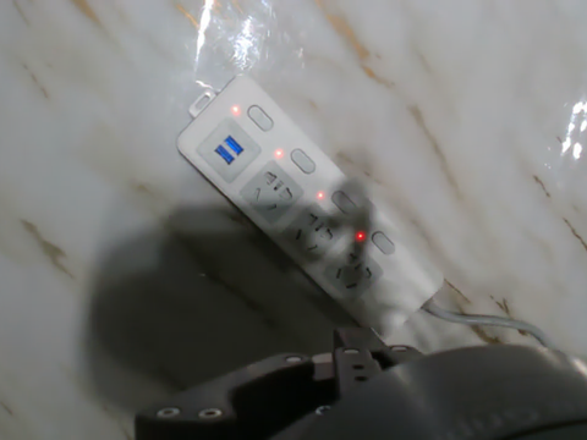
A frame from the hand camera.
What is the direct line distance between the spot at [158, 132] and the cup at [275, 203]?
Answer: no cup in this image
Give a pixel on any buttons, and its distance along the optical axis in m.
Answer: [301, 160], 0.385 m
